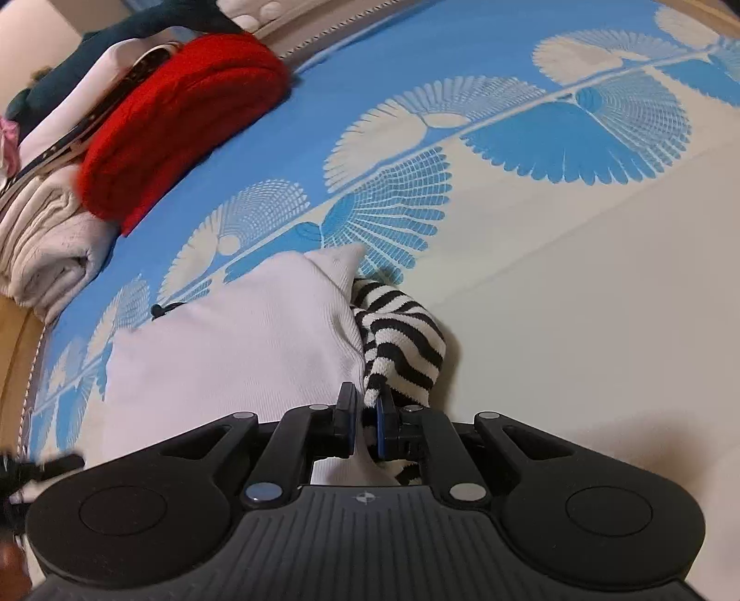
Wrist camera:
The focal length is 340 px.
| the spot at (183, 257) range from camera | 0.468 m |
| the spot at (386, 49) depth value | 0.547 m |
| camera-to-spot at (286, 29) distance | 0.838 m |
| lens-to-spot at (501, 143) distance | 0.278 m |
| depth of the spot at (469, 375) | 0.197 m |
